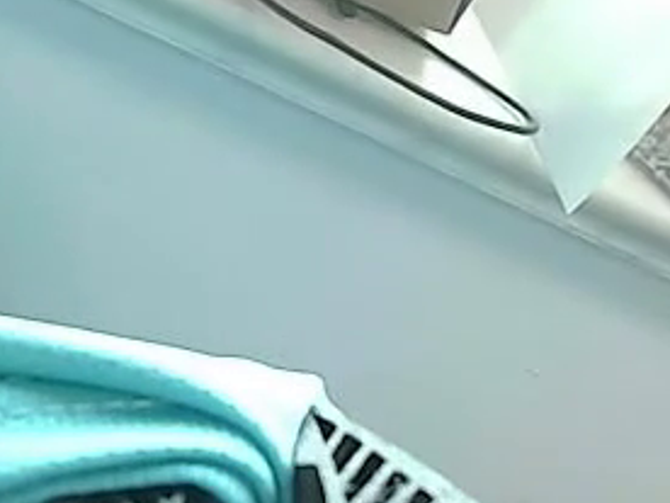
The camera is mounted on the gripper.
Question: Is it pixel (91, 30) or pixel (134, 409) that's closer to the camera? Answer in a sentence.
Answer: Out of pixel (91, 30) and pixel (134, 409), closest to the camera is pixel (134, 409).

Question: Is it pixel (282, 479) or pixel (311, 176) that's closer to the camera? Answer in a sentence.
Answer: Out of pixel (282, 479) and pixel (311, 176), closest to the camera is pixel (282, 479).

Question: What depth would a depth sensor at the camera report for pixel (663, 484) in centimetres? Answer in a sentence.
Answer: In this image, the depth of pixel (663, 484) is roughly 53.0 cm.

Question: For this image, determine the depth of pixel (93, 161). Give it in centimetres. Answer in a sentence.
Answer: Pixel (93, 161) appears at a camera distance of 50.4 cm.

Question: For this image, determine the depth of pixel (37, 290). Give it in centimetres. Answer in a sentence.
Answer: The image puts pixel (37, 290) at a depth of 54.3 cm.

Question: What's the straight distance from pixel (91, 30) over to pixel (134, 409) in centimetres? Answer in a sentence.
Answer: Pixel (91, 30) and pixel (134, 409) are 37.4 cm apart.

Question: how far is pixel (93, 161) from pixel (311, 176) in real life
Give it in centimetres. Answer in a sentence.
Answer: The distance from pixel (311, 176) to pixel (93, 161) is 10.2 cm.

